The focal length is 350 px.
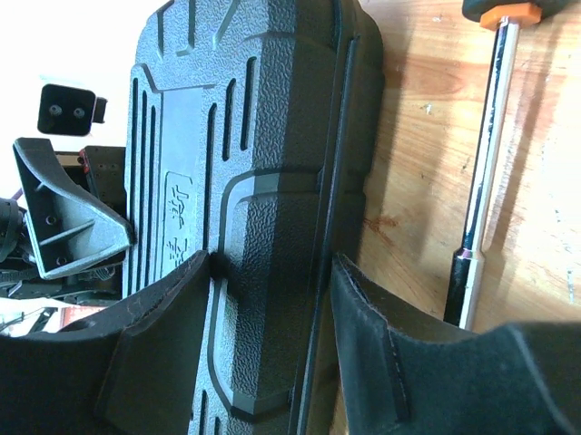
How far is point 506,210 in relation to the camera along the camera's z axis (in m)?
0.11

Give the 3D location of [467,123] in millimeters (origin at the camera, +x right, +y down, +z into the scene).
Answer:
(61, -31, 120)

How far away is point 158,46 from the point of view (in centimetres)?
17.5

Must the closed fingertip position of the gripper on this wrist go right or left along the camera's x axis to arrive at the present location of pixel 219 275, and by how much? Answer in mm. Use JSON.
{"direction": "left", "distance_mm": 22}

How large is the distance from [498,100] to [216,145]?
0.10 m

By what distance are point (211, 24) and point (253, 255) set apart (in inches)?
3.69

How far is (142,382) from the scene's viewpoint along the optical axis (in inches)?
2.96

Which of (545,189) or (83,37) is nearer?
(545,189)

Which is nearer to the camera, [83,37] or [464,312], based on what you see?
[464,312]

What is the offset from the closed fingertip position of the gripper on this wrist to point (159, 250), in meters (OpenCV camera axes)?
(-0.064, 0.000, 0.045)

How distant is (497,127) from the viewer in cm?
10.1

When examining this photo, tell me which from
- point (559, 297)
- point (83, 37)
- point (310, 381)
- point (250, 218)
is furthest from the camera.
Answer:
point (83, 37)

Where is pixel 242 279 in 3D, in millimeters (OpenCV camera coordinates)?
(-17, 24, 134)

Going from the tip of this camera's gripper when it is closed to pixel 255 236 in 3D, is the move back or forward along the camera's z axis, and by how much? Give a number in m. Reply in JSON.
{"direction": "back", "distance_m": 0.020}

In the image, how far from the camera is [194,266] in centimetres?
12.3

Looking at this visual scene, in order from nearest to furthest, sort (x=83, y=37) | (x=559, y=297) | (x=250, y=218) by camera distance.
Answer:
1. (x=559, y=297)
2. (x=250, y=218)
3. (x=83, y=37)

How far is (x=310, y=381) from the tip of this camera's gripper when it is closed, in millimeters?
55

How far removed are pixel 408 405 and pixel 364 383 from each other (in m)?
0.03

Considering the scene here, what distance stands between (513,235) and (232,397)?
4.68 inches

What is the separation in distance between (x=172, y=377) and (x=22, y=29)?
0.70 metres

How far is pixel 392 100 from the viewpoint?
0.493ft

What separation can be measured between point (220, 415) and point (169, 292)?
0.261 feet

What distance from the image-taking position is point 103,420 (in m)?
0.07

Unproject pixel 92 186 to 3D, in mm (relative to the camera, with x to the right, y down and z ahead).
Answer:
(-157, -23, 281)

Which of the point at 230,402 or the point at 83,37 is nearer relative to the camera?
the point at 230,402

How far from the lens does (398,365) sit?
0.06m

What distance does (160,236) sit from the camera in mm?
192
